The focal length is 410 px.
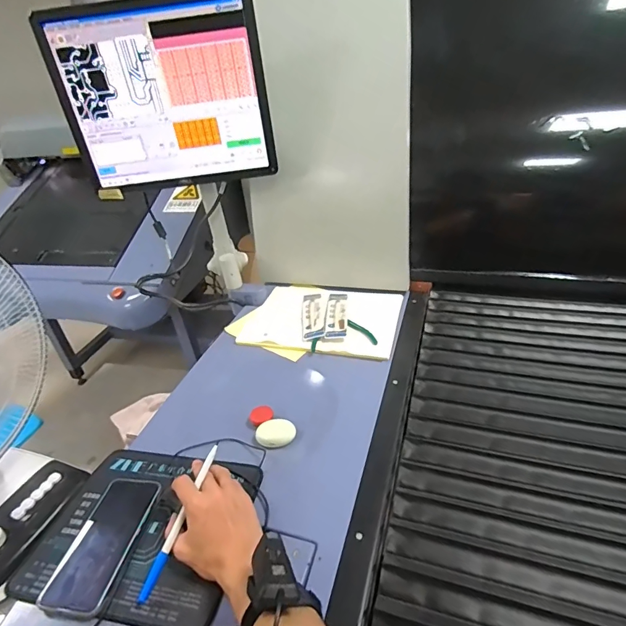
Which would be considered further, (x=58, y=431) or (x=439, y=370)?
(x=58, y=431)

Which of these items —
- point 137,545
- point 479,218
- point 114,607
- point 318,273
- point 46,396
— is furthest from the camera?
point 46,396

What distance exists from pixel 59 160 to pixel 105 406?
1442 millimetres

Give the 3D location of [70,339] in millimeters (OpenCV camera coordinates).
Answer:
(-1249, 136, 2110)

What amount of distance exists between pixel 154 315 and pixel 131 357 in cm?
134.5

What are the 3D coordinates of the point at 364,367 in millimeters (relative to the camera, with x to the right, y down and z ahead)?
(93, 98, 743)

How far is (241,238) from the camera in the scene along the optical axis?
5.503ft

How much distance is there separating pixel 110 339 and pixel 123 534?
2096 millimetres

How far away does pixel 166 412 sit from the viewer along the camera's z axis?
68.9cm

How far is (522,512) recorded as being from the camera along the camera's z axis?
1.629 feet

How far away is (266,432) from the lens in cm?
65.1

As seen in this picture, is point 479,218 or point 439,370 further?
point 479,218

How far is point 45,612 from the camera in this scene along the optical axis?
43.6 centimetres

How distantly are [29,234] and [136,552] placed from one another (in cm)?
177.1

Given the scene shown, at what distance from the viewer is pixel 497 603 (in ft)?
1.37

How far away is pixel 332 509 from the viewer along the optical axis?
0.52 m

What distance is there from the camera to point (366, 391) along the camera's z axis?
2.267ft

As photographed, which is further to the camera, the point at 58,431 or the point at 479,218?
the point at 479,218

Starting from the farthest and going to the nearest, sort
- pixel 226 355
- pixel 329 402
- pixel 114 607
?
pixel 226 355 > pixel 329 402 > pixel 114 607

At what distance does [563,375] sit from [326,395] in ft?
1.29

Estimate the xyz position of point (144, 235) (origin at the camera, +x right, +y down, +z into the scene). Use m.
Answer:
(-0.647, -0.296, 1.576)

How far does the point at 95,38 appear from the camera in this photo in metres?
0.70

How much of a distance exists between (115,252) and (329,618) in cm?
146.1
